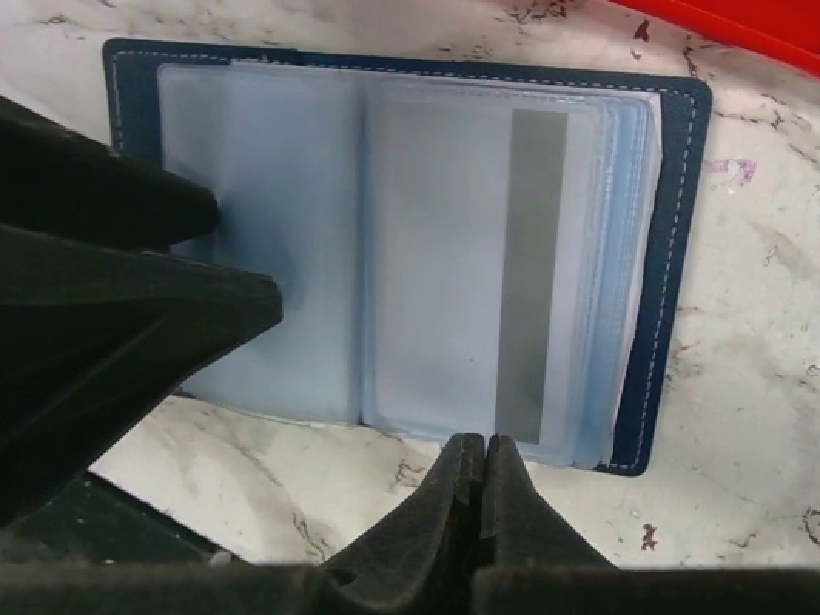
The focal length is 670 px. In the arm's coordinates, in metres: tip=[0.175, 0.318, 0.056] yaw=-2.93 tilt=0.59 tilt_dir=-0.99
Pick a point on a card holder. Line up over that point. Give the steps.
Card holder: at (455, 213)
Where the gripper would land: (522, 394)
Error right in the image: about -0.016 m
Error up in the image: about 0.048 m
Image right, in the arm's axes = (cos(yaw), sin(yaw)) = (cos(-2.93), sin(-2.93)) = (-0.978, -0.210)
Image up, in the arm's axes = (-sin(yaw), cos(yaw)) = (0.210, -0.978)
Move = error right * image right + error up * image up = -0.016 * (-0.978, -0.210) + 0.048 * (0.210, -0.978) = (0.026, -0.044) m
Target = tip + move = (0.175, 0.318) + (0.026, -0.044) = (0.201, 0.274) m
Distance to move = sqrt(0.026^2 + (-0.044)^2) = 0.051 m
Already lined up (within 0.02 m)? 0.051 >= 0.02, so no
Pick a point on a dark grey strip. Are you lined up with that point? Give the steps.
Dark grey strip: at (537, 125)
Where the gripper would land: (522, 394)
Error right in the image: about 0.005 m
Error up in the image: about 0.069 m
Image right, in the arm's axes = (cos(yaw), sin(yaw)) = (cos(-2.93), sin(-2.93)) = (-0.978, -0.210)
Image up, in the arm's axes = (-sin(yaw), cos(yaw)) = (0.210, -0.978)
Move = error right * image right + error up * image up = 0.005 * (-0.978, -0.210) + 0.069 * (0.210, -0.978) = (0.010, -0.069) m
Target = tip + move = (0.175, 0.318) + (0.010, -0.069) = (0.185, 0.249) m
Distance to move = sqrt(0.010^2 + (-0.069)^2) = 0.070 m
Lined up (within 0.02 m)? 0.070 >= 0.02, so no
